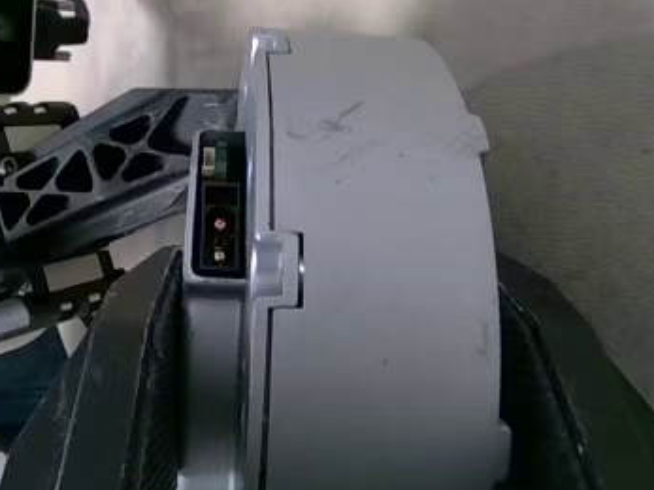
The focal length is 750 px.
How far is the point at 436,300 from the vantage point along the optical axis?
7.5 cm

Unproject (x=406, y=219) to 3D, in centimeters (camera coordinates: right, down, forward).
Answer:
(0.8, -0.3, 7.7)

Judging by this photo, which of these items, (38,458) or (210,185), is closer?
(38,458)

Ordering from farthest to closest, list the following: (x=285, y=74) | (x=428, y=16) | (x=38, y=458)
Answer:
1. (x=428, y=16)
2. (x=285, y=74)
3. (x=38, y=458)

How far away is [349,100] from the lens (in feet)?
0.28

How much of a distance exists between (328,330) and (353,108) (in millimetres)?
27

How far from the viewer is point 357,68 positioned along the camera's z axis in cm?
9.0

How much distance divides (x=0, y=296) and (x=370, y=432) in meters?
0.12

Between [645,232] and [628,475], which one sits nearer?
[628,475]

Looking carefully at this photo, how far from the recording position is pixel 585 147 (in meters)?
0.11

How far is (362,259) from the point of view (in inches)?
2.95

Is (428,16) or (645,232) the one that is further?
(428,16)

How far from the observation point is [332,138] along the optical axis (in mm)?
81

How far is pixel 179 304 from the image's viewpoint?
8.3 cm

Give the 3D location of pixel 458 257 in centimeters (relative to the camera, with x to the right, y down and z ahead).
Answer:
(1.3, 0.1, 7.6)

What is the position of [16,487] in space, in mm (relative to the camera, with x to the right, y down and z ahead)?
(-27, 21, 63)

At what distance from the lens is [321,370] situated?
72 millimetres

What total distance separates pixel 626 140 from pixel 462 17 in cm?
3.8

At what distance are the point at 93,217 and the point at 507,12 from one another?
0.306 ft

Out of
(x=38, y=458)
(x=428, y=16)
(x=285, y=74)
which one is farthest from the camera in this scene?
(x=428, y=16)

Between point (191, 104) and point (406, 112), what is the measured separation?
0.242 ft

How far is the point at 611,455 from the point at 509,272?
24 millimetres

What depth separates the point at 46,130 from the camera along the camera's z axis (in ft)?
0.60
